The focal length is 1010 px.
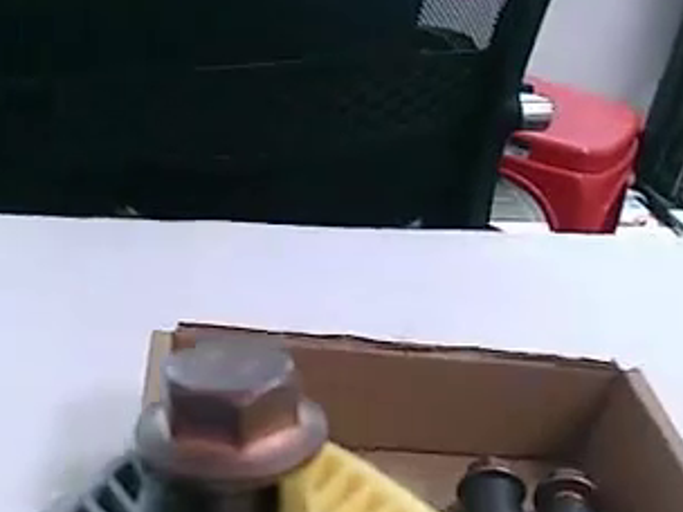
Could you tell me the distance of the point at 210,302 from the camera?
427 mm

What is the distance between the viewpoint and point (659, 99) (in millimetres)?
2187

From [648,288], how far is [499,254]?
7.0cm

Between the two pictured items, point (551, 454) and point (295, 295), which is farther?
point (295, 295)

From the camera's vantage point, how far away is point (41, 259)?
440 mm

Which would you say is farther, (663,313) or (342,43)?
(342,43)

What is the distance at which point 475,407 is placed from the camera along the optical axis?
32.9 cm

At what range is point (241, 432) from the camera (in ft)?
0.37

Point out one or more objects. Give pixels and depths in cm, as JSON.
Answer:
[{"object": "copper bolt", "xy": [230, 461], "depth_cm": 11.4}]

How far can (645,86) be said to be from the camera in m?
2.18

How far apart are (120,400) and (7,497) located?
6.1 centimetres

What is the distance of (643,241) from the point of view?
21.40 inches

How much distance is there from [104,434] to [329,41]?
451 mm

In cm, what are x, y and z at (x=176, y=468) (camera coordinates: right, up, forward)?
(-1.9, -2.4, 11.4)

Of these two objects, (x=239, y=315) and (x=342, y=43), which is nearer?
(x=239, y=315)

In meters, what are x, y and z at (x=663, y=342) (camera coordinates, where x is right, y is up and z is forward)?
(0.138, -0.037, 0.450)

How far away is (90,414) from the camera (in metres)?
0.35

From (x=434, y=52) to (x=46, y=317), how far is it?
45.2 centimetres
